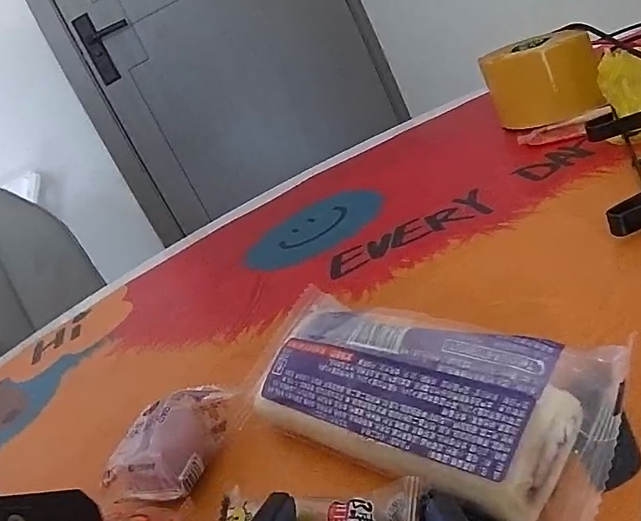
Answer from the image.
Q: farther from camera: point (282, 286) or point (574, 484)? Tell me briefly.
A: Farther: point (282, 286)
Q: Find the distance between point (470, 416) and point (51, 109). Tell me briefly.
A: About 185.7 centimeters, straight-line.
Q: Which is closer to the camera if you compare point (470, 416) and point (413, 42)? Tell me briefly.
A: Point (470, 416).
